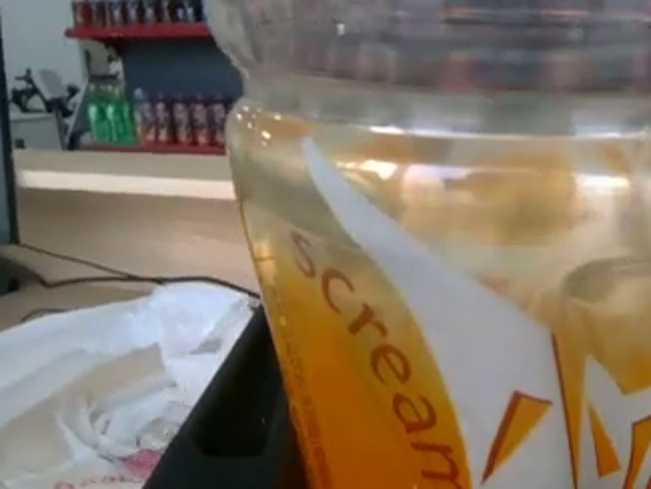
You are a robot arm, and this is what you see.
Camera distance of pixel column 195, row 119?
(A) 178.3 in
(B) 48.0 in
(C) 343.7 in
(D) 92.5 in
(D) 92.5 in
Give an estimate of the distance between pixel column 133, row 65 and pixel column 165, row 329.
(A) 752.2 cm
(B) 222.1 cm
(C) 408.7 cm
(B) 222.1 cm
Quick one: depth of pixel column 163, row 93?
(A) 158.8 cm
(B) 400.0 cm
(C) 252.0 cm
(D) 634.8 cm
(C) 252.0 cm
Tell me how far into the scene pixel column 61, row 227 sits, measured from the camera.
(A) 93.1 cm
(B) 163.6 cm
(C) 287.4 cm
(A) 93.1 cm
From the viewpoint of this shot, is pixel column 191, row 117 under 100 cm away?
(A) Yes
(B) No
(B) No
